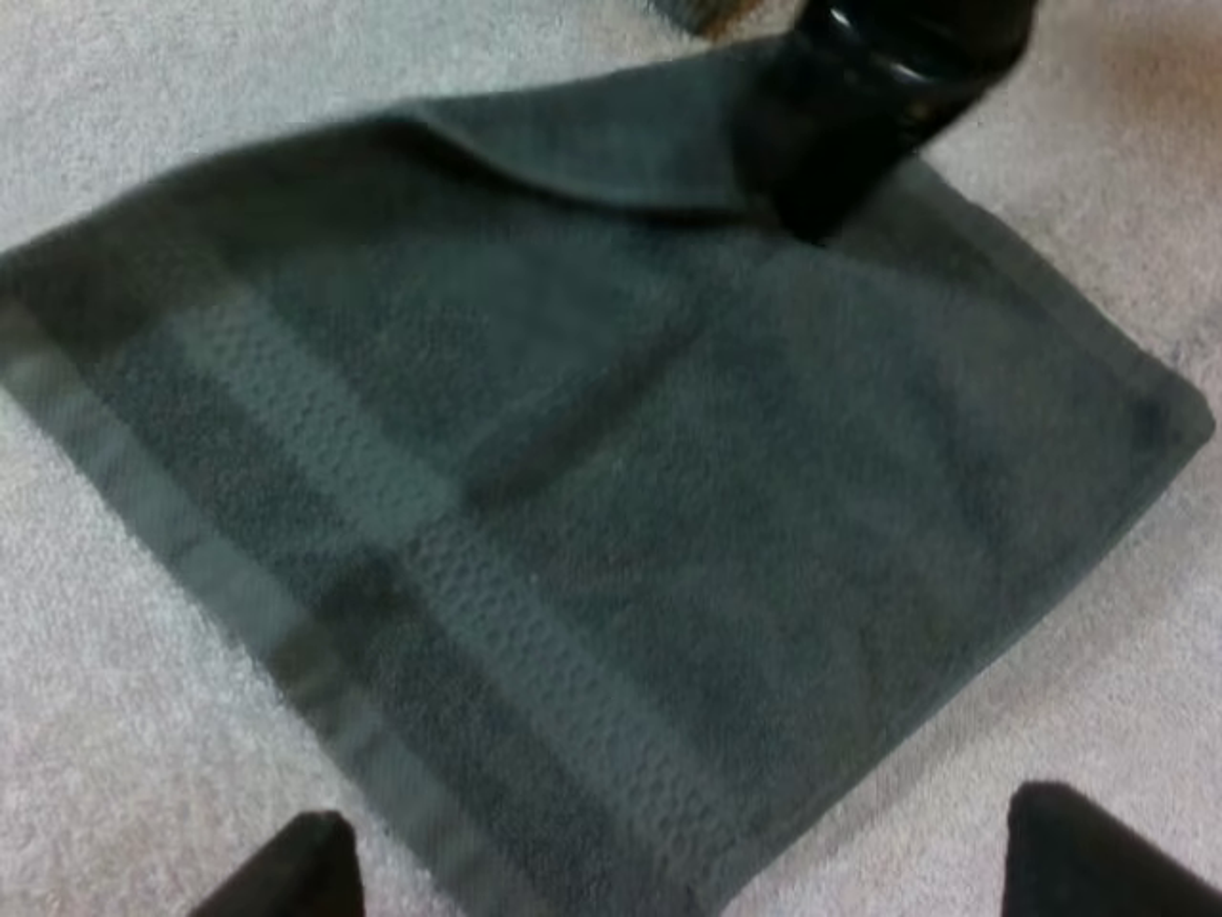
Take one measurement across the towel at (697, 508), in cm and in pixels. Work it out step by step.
Real size ≈ 27.4 cm
Edge pixels: (345, 123), (906, 736)
Apparent size = sqrt((906 - 345)^2 + (736 - 123)^2) = 831 px
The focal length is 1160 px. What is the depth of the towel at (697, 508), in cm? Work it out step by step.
Depth = focal length * real size / apparent size = 1160 * 27.4 / 831 = 38.2 cm
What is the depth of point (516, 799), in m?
0.32
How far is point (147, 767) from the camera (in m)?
0.31
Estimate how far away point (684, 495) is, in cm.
36.0
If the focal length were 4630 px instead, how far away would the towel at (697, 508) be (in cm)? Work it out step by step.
Depth = focal length * real size / apparent size = 4630 * 27.4 / 831 = 152.7 cm
